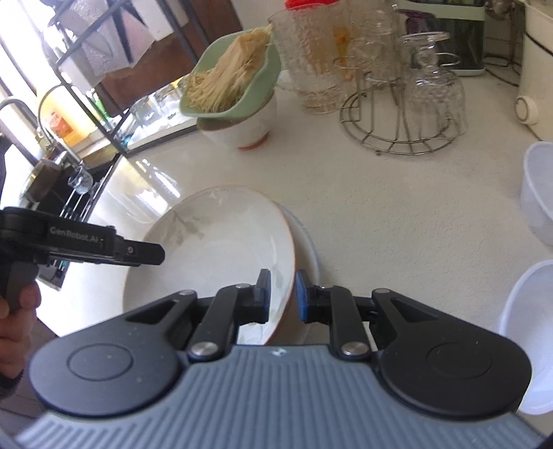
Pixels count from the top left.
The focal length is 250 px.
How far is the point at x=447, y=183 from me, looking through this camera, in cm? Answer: Roughly 22.7cm from the viewpoint.
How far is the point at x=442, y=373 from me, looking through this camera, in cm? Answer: Roughly 4.0cm from the viewpoint.
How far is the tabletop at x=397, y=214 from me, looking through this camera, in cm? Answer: Roughly 22.9cm from the viewpoint.
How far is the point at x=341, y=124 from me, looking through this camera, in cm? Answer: Roughly 32.7cm from the viewpoint.
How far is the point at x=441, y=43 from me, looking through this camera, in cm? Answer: Roughly 28.1cm from the viewpoint.
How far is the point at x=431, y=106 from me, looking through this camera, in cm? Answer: Roughly 20.9cm from the viewpoint.
